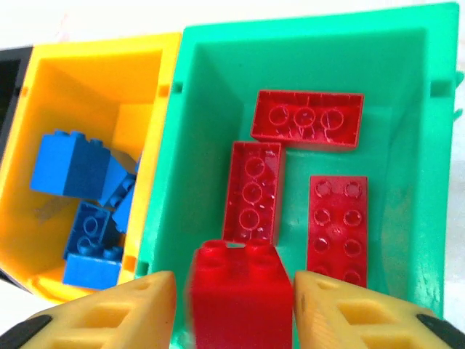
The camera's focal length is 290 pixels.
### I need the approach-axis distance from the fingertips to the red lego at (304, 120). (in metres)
Estimated 0.103 metres.

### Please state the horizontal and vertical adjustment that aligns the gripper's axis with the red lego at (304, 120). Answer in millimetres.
The sideways and vertical offset from the gripper's axis to the red lego at (304, 120) is 43 millimetres to the right and 28 millimetres up.

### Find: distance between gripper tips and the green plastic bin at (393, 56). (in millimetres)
The fingertips are 118 millimetres from the green plastic bin at (393, 56).

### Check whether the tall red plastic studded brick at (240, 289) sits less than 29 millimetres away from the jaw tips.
Yes.

